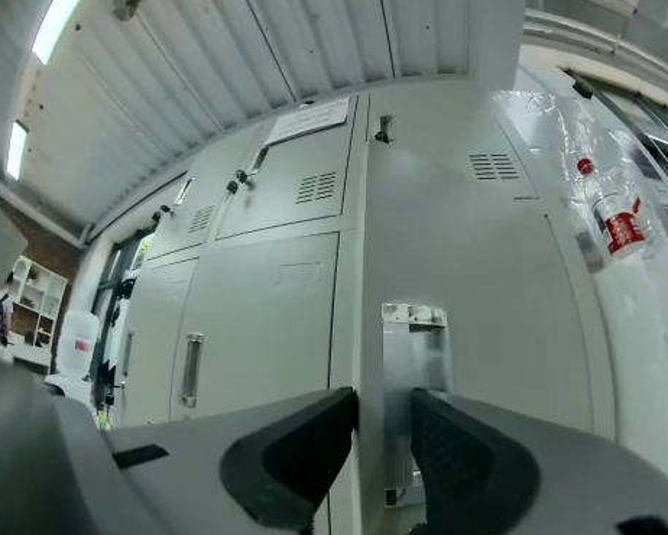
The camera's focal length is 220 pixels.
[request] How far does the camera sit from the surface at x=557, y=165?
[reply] The surface at x=557, y=165 sits about 9.2 inches away.
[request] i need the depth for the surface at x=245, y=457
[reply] 1.8 inches from the camera.
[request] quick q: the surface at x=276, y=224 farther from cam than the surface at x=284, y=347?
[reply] Yes.
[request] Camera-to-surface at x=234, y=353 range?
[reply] 11.3 inches.
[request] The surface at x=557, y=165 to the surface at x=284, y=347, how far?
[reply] About 20.3 inches apart.
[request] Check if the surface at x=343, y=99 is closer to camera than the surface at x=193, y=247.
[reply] No.
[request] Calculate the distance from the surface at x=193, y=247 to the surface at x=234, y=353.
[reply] The distance is about 10.6 inches.
